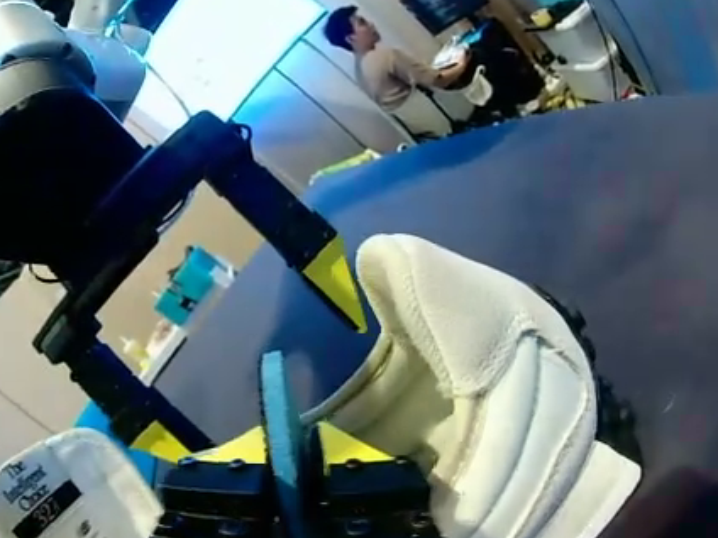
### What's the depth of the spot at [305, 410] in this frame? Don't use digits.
Twenty-eight centimetres

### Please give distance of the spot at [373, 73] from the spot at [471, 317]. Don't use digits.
One hundred eighty centimetres

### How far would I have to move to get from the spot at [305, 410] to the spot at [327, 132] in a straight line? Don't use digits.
One hundred ninety-seven centimetres

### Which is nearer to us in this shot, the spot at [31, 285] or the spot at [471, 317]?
The spot at [471, 317]

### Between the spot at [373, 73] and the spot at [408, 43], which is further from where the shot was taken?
The spot at [408, 43]

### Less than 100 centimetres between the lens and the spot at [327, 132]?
Nope

